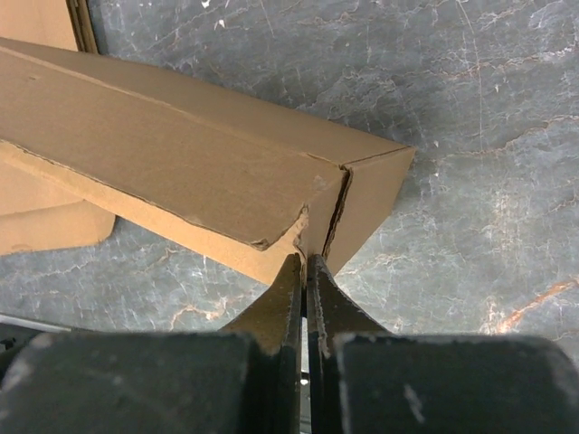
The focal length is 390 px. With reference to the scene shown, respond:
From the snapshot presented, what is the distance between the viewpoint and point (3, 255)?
537mm

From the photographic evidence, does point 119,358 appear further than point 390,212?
No

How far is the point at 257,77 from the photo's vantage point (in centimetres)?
35.4

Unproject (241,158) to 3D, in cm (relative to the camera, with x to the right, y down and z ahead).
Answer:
(-2.0, -2.4, 16.5)

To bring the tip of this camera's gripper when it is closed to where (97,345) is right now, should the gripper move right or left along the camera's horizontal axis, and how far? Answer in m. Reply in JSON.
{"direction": "left", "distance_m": 0.023}

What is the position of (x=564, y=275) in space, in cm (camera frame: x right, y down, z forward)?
(20.6, 4.4, 28.0)

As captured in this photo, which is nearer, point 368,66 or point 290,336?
point 290,336

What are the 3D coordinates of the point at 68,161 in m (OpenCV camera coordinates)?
(-0.092, -0.023, 0.167)

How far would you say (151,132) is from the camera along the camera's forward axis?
179 millimetres

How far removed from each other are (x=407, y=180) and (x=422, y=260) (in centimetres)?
6.8

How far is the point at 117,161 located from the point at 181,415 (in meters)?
0.156

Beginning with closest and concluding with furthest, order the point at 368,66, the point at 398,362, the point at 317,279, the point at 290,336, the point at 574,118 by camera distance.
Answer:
the point at 398,362 < the point at 290,336 < the point at 317,279 < the point at 574,118 < the point at 368,66

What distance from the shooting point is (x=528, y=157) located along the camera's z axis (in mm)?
279

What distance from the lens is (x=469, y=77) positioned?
28.7 cm

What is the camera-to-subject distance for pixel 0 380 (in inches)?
17.65

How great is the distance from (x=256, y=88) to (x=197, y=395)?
35.1 cm

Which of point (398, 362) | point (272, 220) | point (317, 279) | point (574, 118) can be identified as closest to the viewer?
point (398, 362)

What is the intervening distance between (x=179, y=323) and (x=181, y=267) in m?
0.064

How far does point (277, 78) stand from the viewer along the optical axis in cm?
34.7

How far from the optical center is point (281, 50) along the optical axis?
1.120ft

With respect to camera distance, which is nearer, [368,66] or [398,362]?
[398,362]

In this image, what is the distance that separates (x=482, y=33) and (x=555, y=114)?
79 mm

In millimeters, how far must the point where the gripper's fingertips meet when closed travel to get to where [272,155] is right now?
47

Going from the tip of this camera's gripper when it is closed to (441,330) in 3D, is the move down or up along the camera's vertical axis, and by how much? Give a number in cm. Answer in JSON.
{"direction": "down", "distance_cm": 7.9}

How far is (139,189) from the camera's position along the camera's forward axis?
0.156m

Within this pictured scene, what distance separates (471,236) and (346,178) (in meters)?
0.189

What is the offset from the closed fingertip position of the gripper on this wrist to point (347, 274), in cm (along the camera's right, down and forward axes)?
(4.6, 3.4, 19.9)
